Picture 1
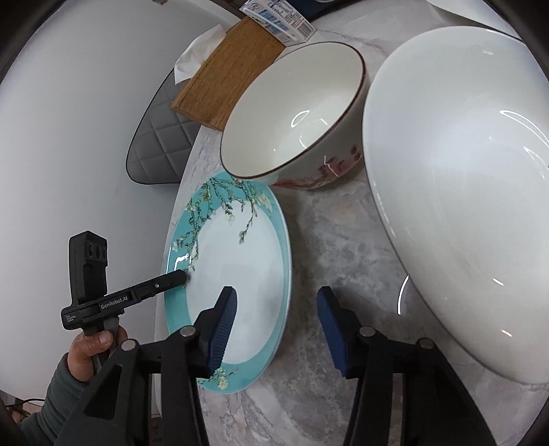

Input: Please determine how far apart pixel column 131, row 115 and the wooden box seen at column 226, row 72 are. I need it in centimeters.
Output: 65.4
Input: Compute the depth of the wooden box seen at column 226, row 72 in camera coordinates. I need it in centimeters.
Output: 25.2
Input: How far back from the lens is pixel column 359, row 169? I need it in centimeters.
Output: 13.6
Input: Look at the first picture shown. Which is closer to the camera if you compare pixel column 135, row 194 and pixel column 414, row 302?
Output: pixel column 414, row 302
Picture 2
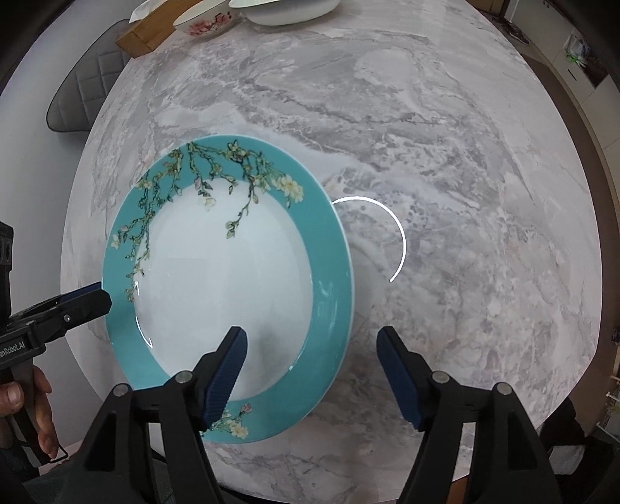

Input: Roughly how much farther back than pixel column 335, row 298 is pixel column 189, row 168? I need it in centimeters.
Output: 3.1
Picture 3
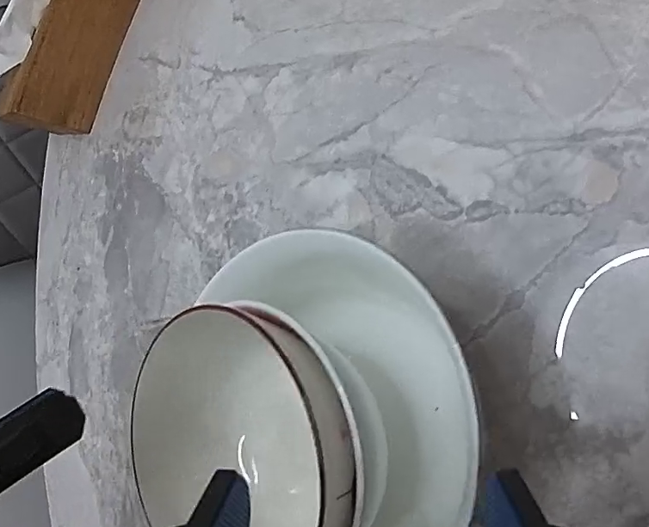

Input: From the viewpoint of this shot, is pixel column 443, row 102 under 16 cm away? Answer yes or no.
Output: no
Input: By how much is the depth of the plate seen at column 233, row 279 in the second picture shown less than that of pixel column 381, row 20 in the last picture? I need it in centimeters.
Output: 10.6
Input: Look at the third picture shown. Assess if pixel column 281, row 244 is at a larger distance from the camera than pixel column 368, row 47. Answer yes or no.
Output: no
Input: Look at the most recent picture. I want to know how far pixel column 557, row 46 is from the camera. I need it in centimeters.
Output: 20.2
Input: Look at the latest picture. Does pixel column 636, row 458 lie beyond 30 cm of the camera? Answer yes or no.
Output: no
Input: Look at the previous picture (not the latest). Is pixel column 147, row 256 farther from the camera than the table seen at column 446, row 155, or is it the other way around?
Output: pixel column 147, row 256
